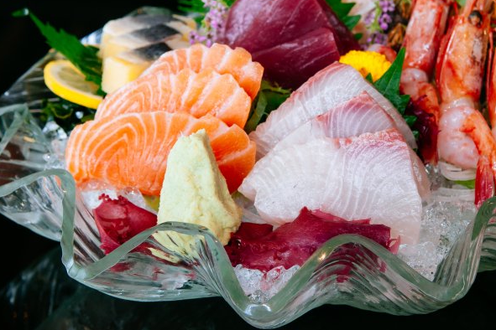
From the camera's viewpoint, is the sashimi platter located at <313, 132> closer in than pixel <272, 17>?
yes
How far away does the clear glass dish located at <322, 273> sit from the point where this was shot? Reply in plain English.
The depth at the clear glass dish located at <322, 273> is 14.6 inches.
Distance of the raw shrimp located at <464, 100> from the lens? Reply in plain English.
The raw shrimp located at <464, 100> has a depth from the camera of 17.9 inches.
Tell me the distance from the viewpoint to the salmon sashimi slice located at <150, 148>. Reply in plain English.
Along the camera's viewing axis, the salmon sashimi slice located at <150, 148> is 16.3 inches out.
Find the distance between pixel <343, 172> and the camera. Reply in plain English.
Judging by eye, pixel <343, 172> is 15.4 inches from the camera.
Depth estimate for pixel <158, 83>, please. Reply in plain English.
The camera is separated from pixel <158, 83> by 17.0 inches.
